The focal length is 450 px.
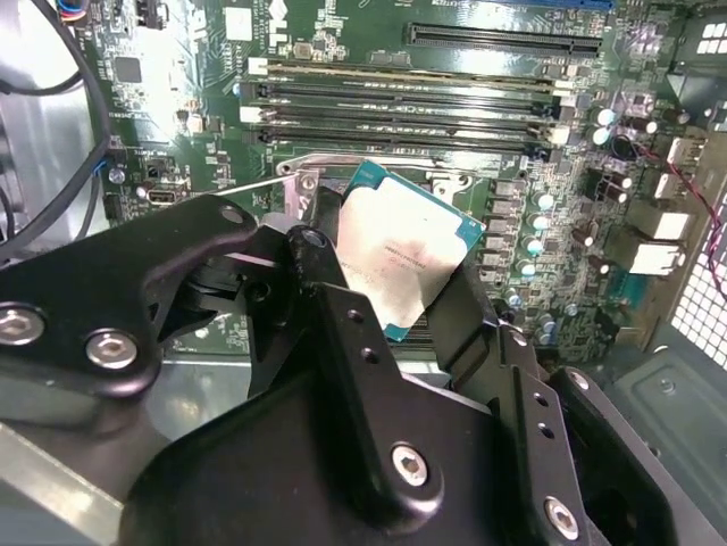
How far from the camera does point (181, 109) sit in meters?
0.221

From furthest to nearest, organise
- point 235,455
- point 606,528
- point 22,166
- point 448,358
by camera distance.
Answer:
point 22,166 > point 448,358 > point 606,528 > point 235,455

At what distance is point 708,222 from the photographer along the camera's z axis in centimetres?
22.0

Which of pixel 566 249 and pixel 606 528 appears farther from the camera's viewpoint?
pixel 566 249

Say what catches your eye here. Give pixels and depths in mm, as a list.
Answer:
- cpu (400, 256): 144 mm

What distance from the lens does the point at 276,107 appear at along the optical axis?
0.718 feet

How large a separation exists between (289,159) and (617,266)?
0.202m

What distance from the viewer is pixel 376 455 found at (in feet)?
0.200

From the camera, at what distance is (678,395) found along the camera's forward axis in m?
0.216

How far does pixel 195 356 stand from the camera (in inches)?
11.16

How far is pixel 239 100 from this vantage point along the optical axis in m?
0.220

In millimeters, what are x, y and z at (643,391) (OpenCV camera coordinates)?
(146, 63, 231)

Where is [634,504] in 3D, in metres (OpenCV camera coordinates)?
(0.053, 0.046, 0.087)

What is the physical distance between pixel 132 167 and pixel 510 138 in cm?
19.8

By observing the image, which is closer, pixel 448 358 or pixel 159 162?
pixel 448 358

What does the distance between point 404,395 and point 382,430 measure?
1.1 centimetres

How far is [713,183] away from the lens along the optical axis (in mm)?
217

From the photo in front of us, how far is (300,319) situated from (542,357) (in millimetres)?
249
